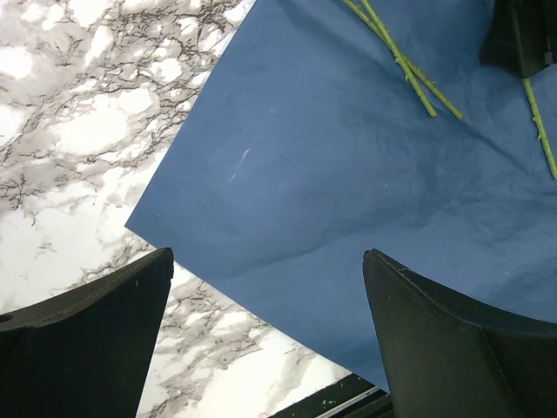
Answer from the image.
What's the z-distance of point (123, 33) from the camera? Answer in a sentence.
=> The distance between the lens and point (123, 33) is 12.7 inches.
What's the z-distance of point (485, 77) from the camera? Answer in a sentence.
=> The distance between the lens and point (485, 77) is 12.6 inches.
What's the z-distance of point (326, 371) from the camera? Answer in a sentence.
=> The distance between the lens and point (326, 371) is 14.1 inches.
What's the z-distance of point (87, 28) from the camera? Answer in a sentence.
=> The distance between the lens and point (87, 28) is 12.8 inches.
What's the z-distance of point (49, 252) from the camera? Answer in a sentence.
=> The distance between the lens and point (49, 252) is 13.8 inches.
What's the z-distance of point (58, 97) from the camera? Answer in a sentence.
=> The distance between the lens and point (58, 97) is 13.1 inches.
